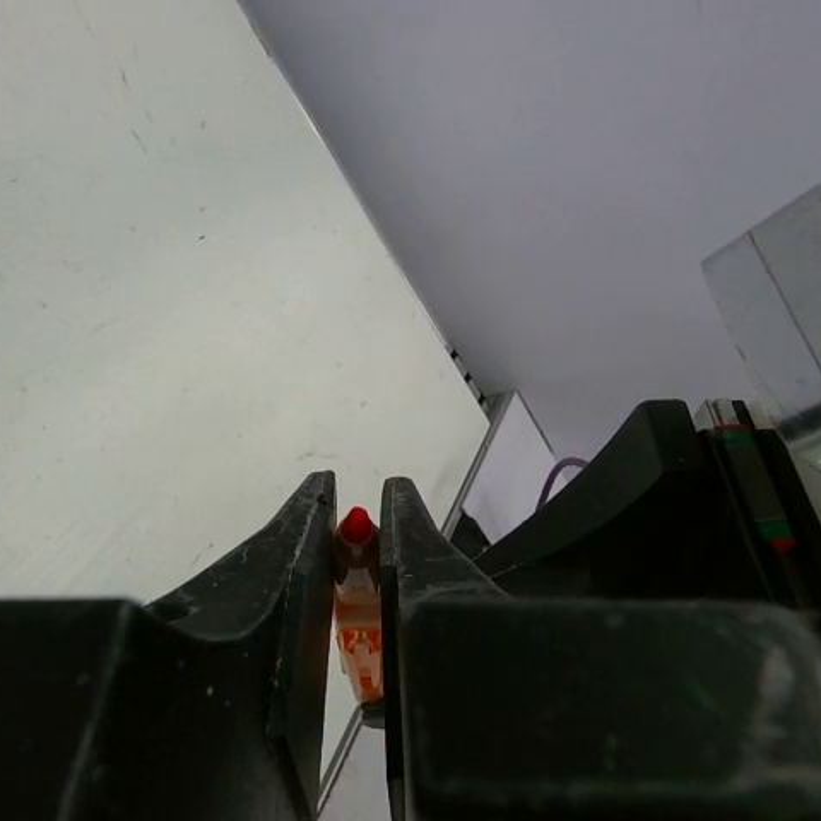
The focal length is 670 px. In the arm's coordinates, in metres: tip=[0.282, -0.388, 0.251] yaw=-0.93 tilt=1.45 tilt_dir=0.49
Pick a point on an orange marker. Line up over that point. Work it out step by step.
Orange marker: pixel (358, 537)
Spot straight below the gripper: (361, 492)
Offset right in the image ≈ -0.012 m
Offset up in the image ≈ -0.016 m
Image right, in the arm's axes = (cos(yaw), sin(yaw)) = (cos(-0.93), sin(-0.93)) = (0.598, -0.802)
Image up, in the arm's axes = (-sin(yaw), cos(yaw)) = (0.802, 0.598)
Move = offset right × image right + offset up × image up = -0.012 × (0.598, -0.802) + (-0.016) × (0.802, 0.598) = (-0.020, 0.000) m
Target = tip + move = (0.282, -0.388) + (-0.020, 0.000) = (0.262, -0.388) m
Distance to move = √((-0.020)² + 0.000²) = 0.02000 m
Lined up to begin with (within 0.02 m)? 0.02000 ≥ 0.02, so no
